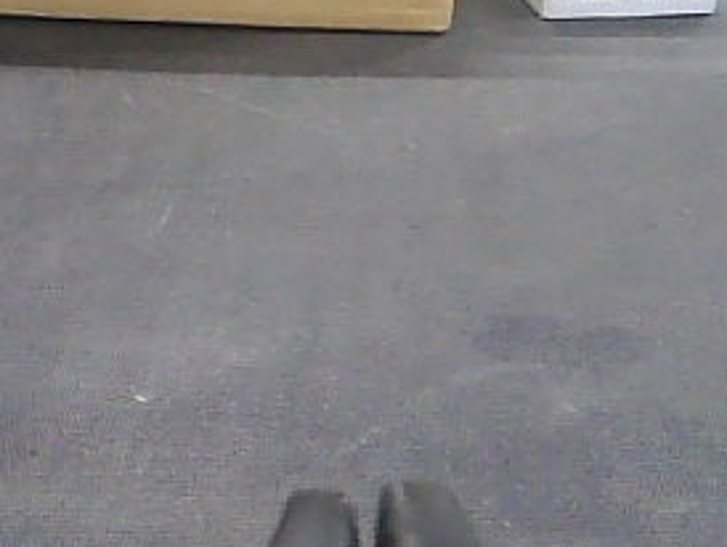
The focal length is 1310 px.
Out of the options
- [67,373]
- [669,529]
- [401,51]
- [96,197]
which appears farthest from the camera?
[401,51]

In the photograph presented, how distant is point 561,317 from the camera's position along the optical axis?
1.818 feet

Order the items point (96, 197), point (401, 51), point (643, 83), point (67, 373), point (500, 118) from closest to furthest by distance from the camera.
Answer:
1. point (67, 373)
2. point (96, 197)
3. point (500, 118)
4. point (643, 83)
5. point (401, 51)

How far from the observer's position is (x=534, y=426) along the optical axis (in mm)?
474

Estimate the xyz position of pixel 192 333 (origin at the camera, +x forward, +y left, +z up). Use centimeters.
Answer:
(53.9, 7.0, -2.5)

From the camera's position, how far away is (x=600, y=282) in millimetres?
586

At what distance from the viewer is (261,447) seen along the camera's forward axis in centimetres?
46.1

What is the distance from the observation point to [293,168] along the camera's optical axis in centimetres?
71.9

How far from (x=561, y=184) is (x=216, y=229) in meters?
0.19

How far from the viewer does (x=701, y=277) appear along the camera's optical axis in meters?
0.59

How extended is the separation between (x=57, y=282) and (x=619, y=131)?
0.36 meters

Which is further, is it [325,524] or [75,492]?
[75,492]

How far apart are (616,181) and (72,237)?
28.8 centimetres

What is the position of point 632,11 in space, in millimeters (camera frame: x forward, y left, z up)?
(1037, -214, 207)

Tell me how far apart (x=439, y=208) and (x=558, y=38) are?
1.190 feet

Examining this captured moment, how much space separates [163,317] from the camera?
21.71 inches

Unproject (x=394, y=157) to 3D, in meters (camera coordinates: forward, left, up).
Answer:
(0.739, -0.018, 0.065)

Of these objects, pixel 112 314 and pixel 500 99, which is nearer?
pixel 112 314

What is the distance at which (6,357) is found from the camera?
52.0 centimetres

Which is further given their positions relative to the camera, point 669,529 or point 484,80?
point 484,80

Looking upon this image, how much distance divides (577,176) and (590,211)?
0.05 meters

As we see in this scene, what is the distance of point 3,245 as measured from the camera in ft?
2.03

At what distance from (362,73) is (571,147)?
0.19m
